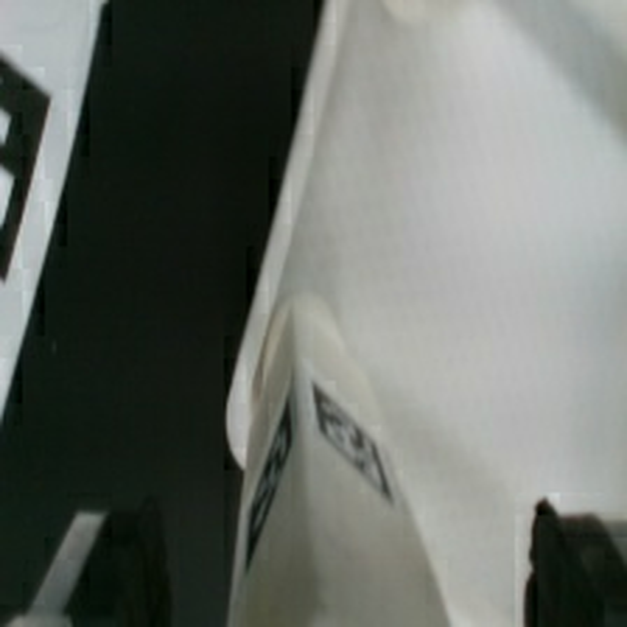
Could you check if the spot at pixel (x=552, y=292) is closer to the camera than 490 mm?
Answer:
yes
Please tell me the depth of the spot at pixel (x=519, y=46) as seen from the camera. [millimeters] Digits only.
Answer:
184
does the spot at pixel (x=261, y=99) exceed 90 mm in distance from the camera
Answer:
yes
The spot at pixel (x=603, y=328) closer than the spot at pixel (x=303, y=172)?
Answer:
no
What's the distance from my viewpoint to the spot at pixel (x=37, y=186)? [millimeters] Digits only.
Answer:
177
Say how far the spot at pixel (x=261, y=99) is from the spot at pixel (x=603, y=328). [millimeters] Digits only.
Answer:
162
